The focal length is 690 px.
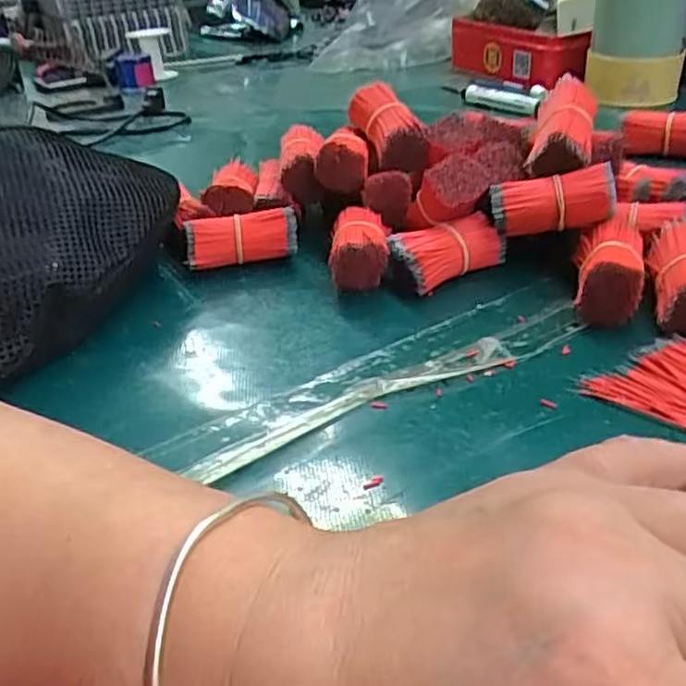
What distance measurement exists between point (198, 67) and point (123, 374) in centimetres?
93.3

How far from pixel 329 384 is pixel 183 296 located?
5.39 inches

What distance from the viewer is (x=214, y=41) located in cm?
154.1

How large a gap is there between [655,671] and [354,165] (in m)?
0.405

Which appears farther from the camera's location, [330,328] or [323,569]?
[330,328]

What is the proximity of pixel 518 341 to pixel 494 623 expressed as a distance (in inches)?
10.06

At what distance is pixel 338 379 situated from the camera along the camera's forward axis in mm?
358

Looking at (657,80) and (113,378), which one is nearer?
(113,378)

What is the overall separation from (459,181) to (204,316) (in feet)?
0.582

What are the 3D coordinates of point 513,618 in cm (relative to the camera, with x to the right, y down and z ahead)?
(3.3, 5.4, 13.4)

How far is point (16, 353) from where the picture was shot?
36.8 centimetres

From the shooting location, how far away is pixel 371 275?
0.428 m

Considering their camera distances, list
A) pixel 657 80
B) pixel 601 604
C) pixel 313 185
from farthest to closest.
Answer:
pixel 657 80
pixel 313 185
pixel 601 604

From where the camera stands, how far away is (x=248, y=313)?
0.425 meters

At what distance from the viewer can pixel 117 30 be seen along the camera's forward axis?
1.304m

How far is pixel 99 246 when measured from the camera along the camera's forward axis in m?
0.407

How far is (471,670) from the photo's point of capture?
0.437 ft

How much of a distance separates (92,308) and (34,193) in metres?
0.082

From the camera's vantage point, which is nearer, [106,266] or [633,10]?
[106,266]

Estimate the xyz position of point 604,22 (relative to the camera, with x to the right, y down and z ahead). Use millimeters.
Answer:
(272, -334, 722)

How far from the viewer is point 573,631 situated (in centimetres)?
12.9

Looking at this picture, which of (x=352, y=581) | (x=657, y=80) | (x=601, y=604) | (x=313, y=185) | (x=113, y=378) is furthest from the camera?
(x=657, y=80)

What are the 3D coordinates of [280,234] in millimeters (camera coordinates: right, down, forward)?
(-42, -73, 467)
